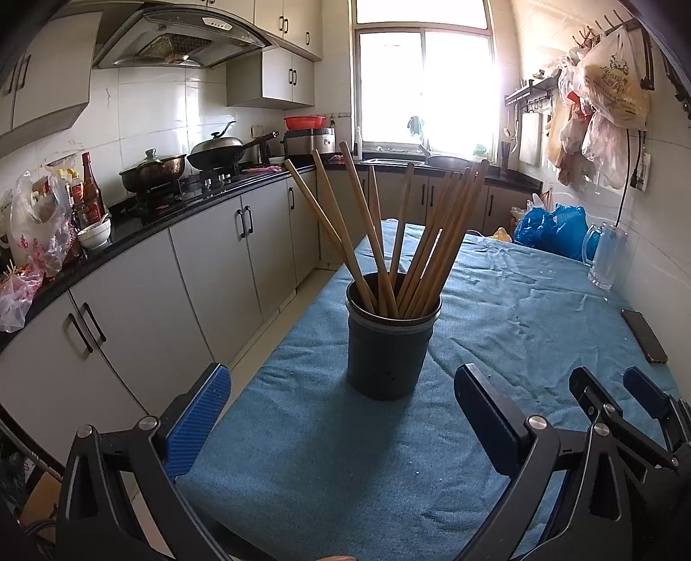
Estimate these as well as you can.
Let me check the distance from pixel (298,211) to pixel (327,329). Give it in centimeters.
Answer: 127.8 cm
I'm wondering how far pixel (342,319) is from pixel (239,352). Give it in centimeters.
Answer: 101.5 cm
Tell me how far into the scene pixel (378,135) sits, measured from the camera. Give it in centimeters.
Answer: 190.3 cm
